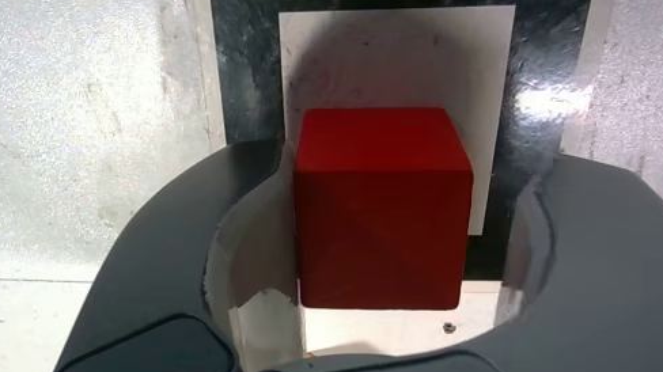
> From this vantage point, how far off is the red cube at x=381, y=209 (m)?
About 0.115 m.
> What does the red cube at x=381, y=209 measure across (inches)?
Something like 1.5 in.
